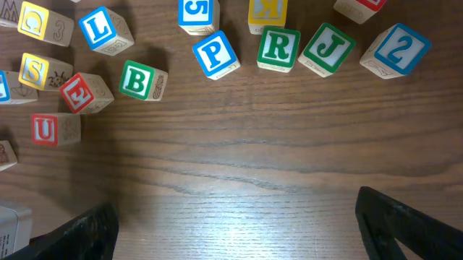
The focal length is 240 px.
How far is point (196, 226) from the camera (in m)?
0.251
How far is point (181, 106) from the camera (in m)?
0.238
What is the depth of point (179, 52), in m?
0.232
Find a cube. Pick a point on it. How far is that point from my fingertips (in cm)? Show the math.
Where the fingertips would meet: pixel (228, 214), depth ≈ 9.5 cm
Cube: pixel (328, 49), depth ≈ 18.2 cm
Ahead = object depth − fingertip depth = 18.2 − 9.5 = 8.7 cm
Right of the fingertips ≈ 7.8 cm
Down from the fingertips ≈ -9.7 cm
Distance = √(ahead² + right² + down²) = √(8.7² + 7.8² + (-9.7)²) = 15.2 cm
